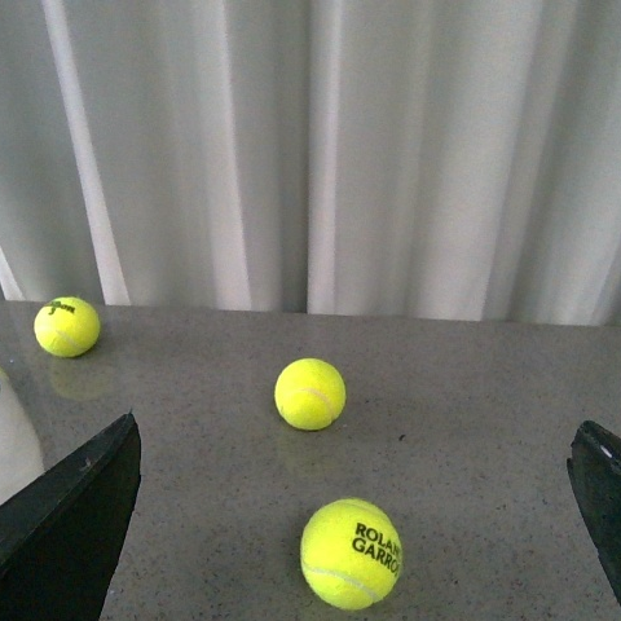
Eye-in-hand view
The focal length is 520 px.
**Question:** The ball - right of the hand or not?
**Answer:** Yep

**Question:** How far above or below the gripper's pointing line does the ball sit in the in-hand camera? In centimetres, please. No need to be exact.
**Answer:** Down 22 cm

**Question:** How far away along the pointing direction is the ball from the gripper fingertips? In centimetres, please. No need to be exact.
**Answer:** 13 cm

